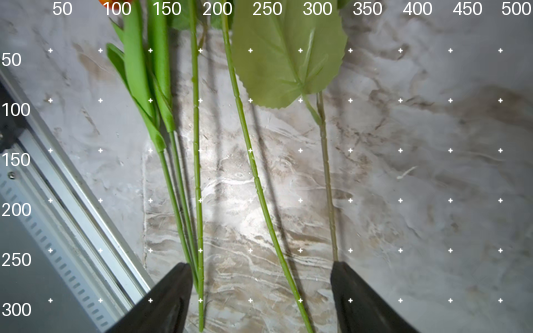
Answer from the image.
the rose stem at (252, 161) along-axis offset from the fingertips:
91 mm.
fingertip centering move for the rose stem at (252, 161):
Left: 10 mm, then up: 15 mm.
